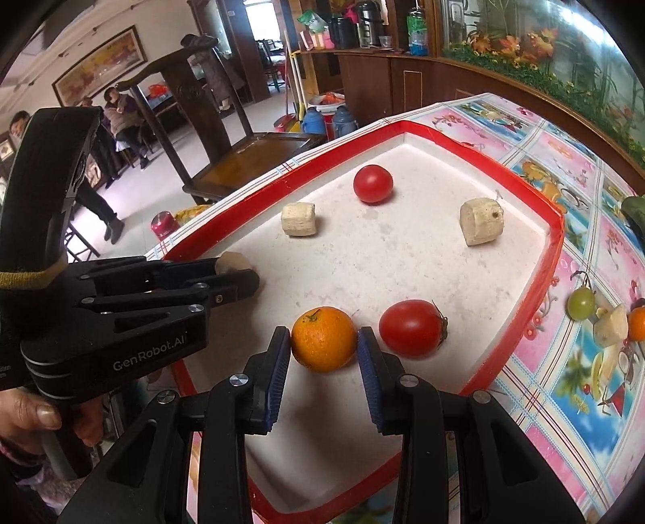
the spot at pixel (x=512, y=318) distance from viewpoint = 0.124 m
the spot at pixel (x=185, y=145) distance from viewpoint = 2.441 m
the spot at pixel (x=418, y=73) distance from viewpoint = 0.911 m
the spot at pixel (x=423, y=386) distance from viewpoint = 0.071 m
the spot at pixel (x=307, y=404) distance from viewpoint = 0.121 m
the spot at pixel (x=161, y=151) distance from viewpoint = 2.550 m
